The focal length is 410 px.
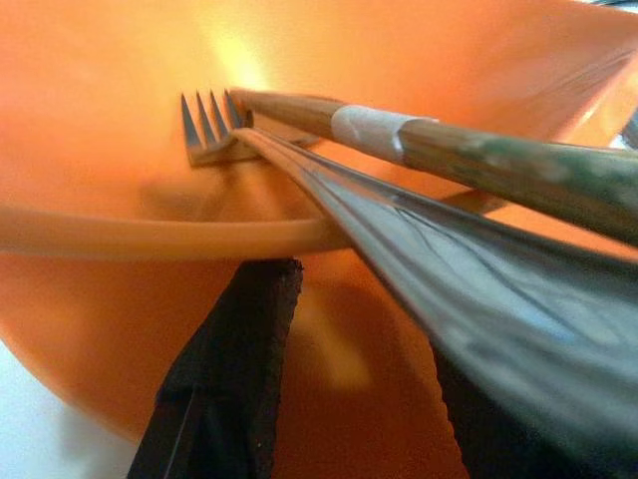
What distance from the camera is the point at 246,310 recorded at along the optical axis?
7.1cm

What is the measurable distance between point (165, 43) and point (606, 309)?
0.517ft

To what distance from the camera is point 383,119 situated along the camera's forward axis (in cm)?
7.3

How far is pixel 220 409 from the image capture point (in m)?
0.06

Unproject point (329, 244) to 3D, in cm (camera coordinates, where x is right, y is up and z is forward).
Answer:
(0.1, 0.0, 7.1)

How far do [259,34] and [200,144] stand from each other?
0.170 ft

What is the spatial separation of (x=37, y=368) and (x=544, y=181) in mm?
94

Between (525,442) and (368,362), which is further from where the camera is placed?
(368,362)

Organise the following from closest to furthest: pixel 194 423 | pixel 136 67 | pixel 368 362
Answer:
1. pixel 194 423
2. pixel 368 362
3. pixel 136 67

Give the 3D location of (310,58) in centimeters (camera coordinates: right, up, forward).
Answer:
(-0.6, 7.7, 16.5)

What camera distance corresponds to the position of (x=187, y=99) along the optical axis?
153 mm

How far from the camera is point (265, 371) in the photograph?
0.219 feet

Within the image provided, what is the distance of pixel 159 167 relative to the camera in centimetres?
14.1

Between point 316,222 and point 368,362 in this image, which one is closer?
point 316,222

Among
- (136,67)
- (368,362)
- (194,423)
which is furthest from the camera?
(136,67)

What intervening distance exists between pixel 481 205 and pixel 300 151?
0.151 feet

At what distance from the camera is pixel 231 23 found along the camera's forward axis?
0.517 ft

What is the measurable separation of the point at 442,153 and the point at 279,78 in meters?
0.12

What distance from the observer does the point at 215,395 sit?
0.06 meters

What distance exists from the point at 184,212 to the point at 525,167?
0.358 ft

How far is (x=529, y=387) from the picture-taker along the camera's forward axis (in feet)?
0.21

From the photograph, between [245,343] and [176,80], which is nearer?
[245,343]

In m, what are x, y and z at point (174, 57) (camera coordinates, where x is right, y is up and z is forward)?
(-0.056, 0.070, 0.150)
